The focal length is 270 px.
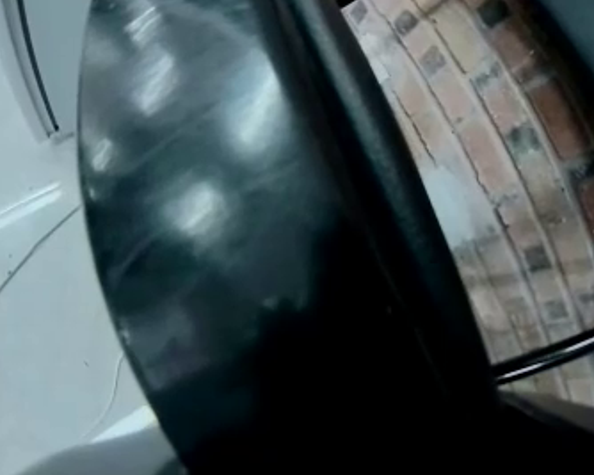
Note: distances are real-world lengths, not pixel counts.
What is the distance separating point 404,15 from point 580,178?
1.221 feet

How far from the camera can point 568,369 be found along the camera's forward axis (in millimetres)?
263

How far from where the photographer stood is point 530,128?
25.0cm

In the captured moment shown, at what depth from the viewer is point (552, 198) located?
0.812ft

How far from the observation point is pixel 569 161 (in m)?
0.21

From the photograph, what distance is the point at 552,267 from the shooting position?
26.7cm

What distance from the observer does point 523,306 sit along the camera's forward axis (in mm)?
320

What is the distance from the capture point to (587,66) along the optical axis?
16.4 cm

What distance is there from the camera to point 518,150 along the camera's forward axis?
0.895 ft

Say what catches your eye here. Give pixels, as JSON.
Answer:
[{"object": "seat", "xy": [230, 216]}]

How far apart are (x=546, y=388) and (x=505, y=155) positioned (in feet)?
1.45

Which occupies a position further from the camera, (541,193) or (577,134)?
(541,193)

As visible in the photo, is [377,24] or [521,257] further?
[377,24]

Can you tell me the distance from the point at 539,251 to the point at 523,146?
15.8 cm

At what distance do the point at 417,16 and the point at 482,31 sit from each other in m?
0.12

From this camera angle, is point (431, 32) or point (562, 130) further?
point (431, 32)

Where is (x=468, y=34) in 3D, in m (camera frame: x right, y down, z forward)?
(0.211, -0.298, 0.280)

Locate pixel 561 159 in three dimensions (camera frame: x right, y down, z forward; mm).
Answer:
(318, -113, 225)
